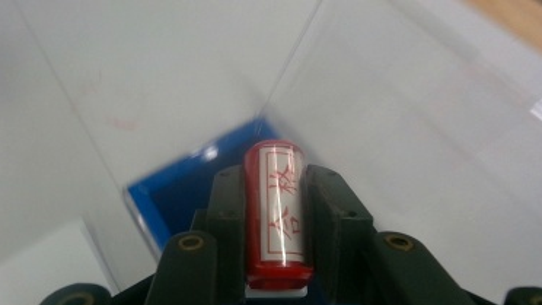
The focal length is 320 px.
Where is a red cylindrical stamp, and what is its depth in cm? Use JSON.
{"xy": [279, 269], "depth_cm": 8.3}
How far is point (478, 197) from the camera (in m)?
0.18
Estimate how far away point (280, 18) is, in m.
0.24
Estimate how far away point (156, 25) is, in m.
0.23
